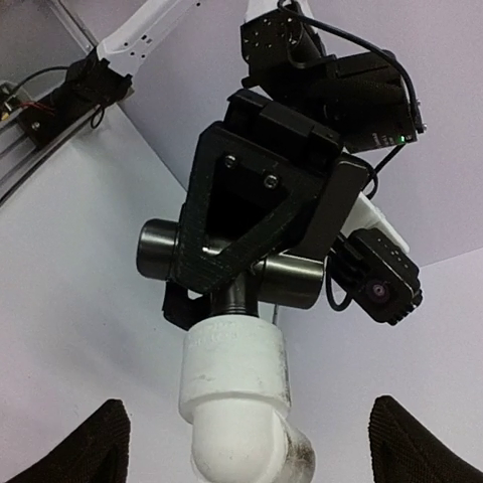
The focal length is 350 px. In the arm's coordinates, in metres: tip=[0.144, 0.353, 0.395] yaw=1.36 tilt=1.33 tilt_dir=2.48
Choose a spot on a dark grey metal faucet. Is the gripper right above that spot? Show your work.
Dark grey metal faucet: at (159, 252)
Going straight down, the gripper lands at: (258, 415)
Offset right in the picture: about -0.009 m
Offset up in the picture: about 0.066 m
Picture right, in the arm's axes = (cos(yaw), sin(yaw)) = (cos(1.36), sin(1.36)) = (0.209, 0.978)
Picture up, in the arm's axes = (-sin(yaw), cos(yaw)) = (-0.978, 0.209)
Move = offset right * picture right + offset up * picture up = -0.009 * (0.209, 0.978) + 0.066 * (-0.978, 0.209) = (-0.066, 0.005) m
Goal = tip + move = (0.144, 0.353) + (-0.066, 0.005) = (0.078, 0.358) m
Length of the move = sqrt((-0.066)^2 + 0.005^2) = 0.066 m
Lined up (within 0.02 m)? 0.066 >= 0.02, so no
